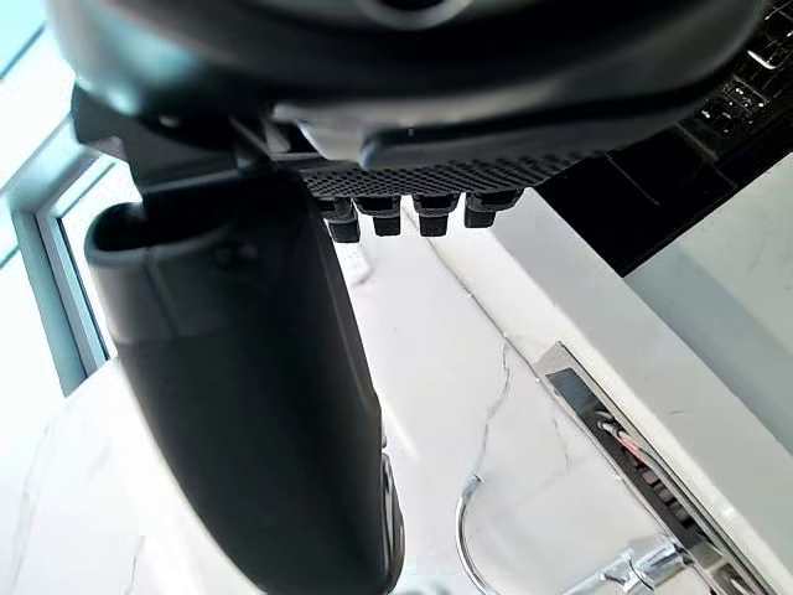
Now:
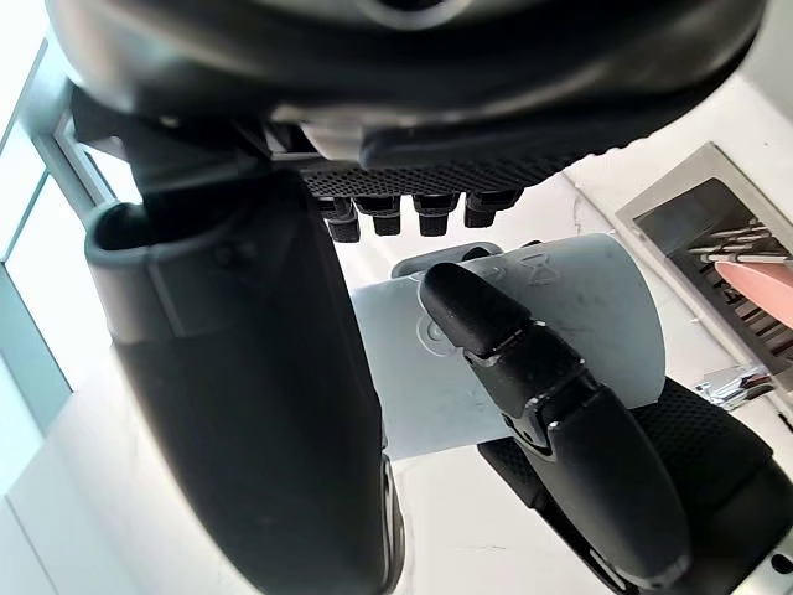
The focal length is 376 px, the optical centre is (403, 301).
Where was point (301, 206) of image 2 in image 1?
on the gripper
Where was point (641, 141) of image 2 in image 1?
[530, 319]
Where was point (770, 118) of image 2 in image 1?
[587, 339]
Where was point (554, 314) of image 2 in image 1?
hidden
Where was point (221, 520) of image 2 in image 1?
on the gripper
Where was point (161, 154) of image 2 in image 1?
on the gripper
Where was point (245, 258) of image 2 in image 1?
on the gripper
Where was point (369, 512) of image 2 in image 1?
on the gripper
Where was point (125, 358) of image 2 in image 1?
on the gripper
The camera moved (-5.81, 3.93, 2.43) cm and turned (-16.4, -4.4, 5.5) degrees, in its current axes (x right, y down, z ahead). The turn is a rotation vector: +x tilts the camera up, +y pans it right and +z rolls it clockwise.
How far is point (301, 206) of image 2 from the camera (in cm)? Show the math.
In image 1: it moves with the camera, so can't triangulate
Estimated depth ≈ 5.8 cm
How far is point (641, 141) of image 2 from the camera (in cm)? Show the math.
In image 1: (530, 319)
Lens distortion: small
Corrected for the turn = (530, 319) rotated by (16.4, 4.4, -5.5) degrees = (564, 194)
Shift in x = 564 − 641 = -77 px
Pixels from centre = 564 − 403 = 161 px
Depth = (focal length × move right − pixels from centre × move ahead) ÷ shift = (376 × (-5.81) − 161 × 2.43) ÷ (-77) = (-2184.56 − 391.23) ÷ (-77) = -2575.79 ÷ (-77) = 33.5 cm
